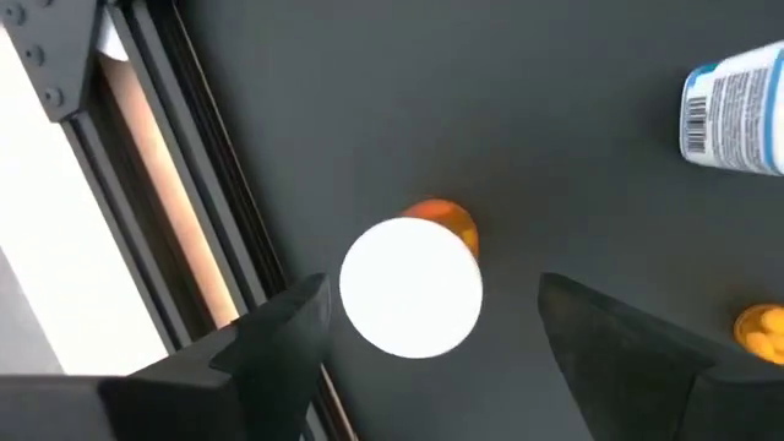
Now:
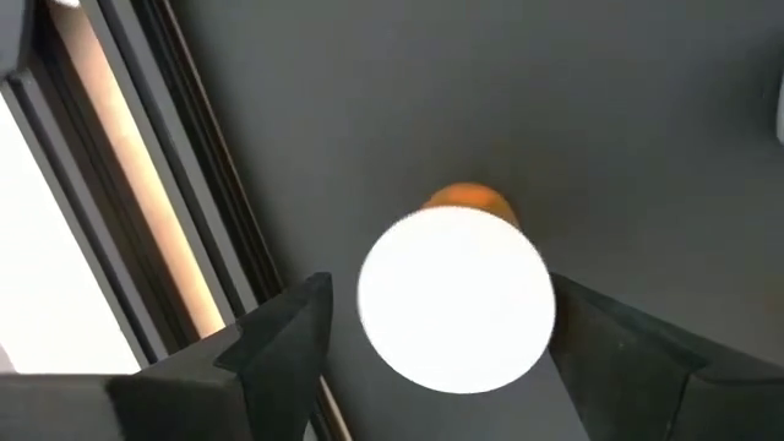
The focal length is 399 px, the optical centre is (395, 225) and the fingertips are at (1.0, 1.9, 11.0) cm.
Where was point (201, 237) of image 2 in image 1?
[221, 245]
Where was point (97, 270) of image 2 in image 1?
[137, 277]
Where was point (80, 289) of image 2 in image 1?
[120, 295]
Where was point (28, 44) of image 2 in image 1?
[87, 91]
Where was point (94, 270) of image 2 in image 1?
[135, 277]
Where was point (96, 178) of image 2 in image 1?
[137, 199]
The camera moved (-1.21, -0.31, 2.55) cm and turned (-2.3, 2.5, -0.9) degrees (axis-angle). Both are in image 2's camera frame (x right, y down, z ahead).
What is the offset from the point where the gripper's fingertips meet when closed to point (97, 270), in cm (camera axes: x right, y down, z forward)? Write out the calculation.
Same point in image 1: (137, 277)
Lens distortion: small, but there's too little parallax to triangulate reliably
Estimated depth ≈ 16.9 cm
Right of the camera ≈ -12.8 cm
Down from the camera ≈ 1.9 cm
Offset = (right, down, depth) - fingertips = (-12.8, 1.9, 16.9) - (1.0, 1.9, 11.0) = (-13.8, 0.0, 5.9) cm
Between the fingers? no
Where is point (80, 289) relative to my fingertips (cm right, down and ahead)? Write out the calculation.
Same point in image 1: (120, 295)
Lens distortion: small, but there's too little parallax to triangulate reliably
Estimated depth ≈ 18.8 cm
Right of the camera ≈ -15.1 cm
Down from the camera ≈ 3.1 cm
Offset = (right, down, depth) - fingertips = (-15.1, 3.1, 18.8) - (1.0, 1.9, 11.0) = (-16.1, 1.2, 7.8) cm
Between the fingers? no
